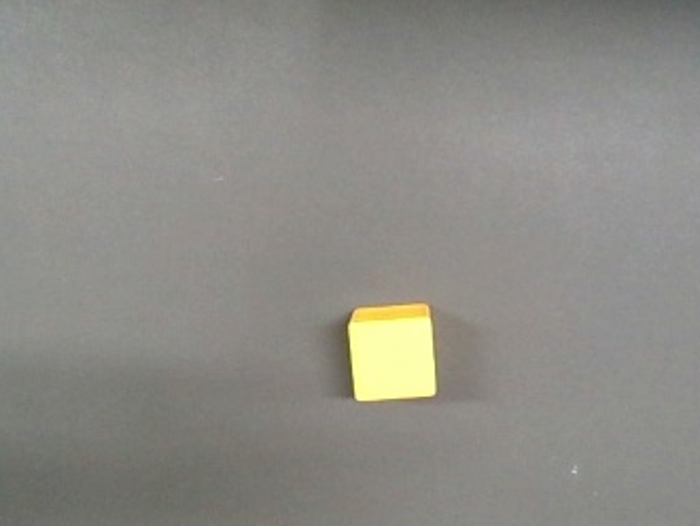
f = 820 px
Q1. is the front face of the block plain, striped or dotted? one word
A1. Plain

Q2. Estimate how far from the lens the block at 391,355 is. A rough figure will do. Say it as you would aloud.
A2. Forty-nine centimetres.

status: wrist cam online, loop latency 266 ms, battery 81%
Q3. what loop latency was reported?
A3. 266 ms

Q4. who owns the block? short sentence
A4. I can't tell who owns it from the photo.

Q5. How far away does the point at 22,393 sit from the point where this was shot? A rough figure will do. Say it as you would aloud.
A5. Fifty-six centimetres.

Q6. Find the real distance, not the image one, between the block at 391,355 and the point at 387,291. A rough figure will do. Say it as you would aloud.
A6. Six centimetres.

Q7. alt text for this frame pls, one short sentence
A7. A single yellow block sits on a plain grey surface.

